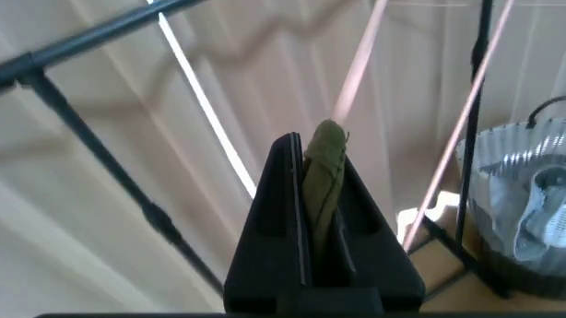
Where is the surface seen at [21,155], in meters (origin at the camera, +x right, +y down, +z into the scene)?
(-0.491, -0.007, 0.555)

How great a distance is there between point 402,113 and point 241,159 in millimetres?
468

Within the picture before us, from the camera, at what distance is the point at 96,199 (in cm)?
67.5

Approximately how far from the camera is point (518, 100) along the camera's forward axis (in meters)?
1.05

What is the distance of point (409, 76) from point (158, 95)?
62.8cm

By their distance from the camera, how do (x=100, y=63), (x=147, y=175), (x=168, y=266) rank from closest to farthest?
(x=100, y=63) < (x=147, y=175) < (x=168, y=266)

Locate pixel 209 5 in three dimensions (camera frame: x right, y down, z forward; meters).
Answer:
(-0.136, -0.284, 0.551)

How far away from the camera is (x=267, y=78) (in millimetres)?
673

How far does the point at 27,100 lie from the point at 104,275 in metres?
0.49

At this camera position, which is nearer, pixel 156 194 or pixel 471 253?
pixel 156 194

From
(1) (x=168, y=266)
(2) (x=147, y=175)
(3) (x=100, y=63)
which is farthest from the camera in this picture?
(1) (x=168, y=266)

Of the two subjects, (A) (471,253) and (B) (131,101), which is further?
(A) (471,253)

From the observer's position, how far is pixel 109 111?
0.59 metres

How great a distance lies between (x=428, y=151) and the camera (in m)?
0.97

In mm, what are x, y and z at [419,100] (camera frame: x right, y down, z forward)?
(386, -166, 838)

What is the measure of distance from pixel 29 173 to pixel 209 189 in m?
0.38

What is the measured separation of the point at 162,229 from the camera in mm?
543

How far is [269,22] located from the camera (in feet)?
1.99

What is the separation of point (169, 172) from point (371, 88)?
0.55 meters

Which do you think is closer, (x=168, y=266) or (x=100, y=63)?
(x=100, y=63)

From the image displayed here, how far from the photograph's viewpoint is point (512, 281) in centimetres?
91.3

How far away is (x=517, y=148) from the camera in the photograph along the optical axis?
91.1 centimetres

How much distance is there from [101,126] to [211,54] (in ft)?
0.85
